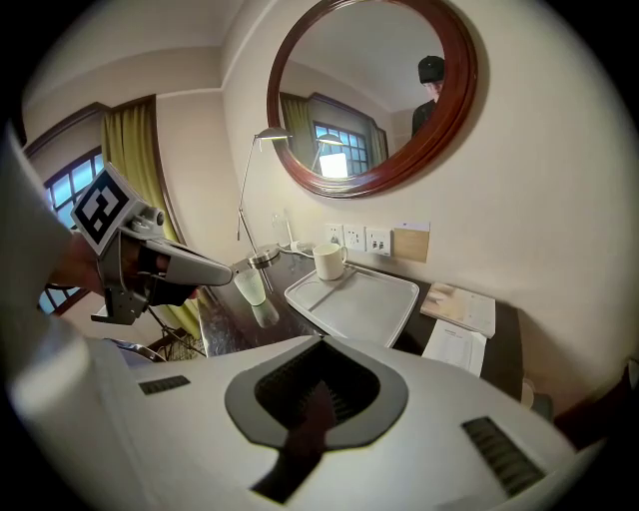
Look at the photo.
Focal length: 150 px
> So which is further, the spot at (361, 321) or the spot at (302, 162)?
A. the spot at (361, 321) B. the spot at (302, 162)
B. the spot at (302, 162)
> Is the spot at (236, 161) more than 30 inches from where the picture was taken?
A. Yes B. No
A. Yes
> Could you check if the spot at (376, 133) is closer to the camera than 5.4 inches?
A. No B. Yes
A. No
> Say the depth of the spot at (385, 262).
A. 34.5 inches B. 63.0 inches C. 18.9 inches D. 115.1 inches
C. 18.9 inches
> Let me know the depth of the spot at (447, 160).
A. 16.3 inches B. 9.4 inches
B. 9.4 inches
> Depth estimate for the spot at (313, 211), please.
A. 25.2 inches B. 12.0 inches
A. 25.2 inches
> How far does the spot at (313, 211) sit from the spot at (361, 321)?
A. 43.3 inches B. 19.6 inches C. 29.1 inches
B. 19.6 inches
> In the actual world, the spot at (302, 162) is how far from the spot at (447, 160)?
A. 30.0 inches B. 19.9 inches
B. 19.9 inches
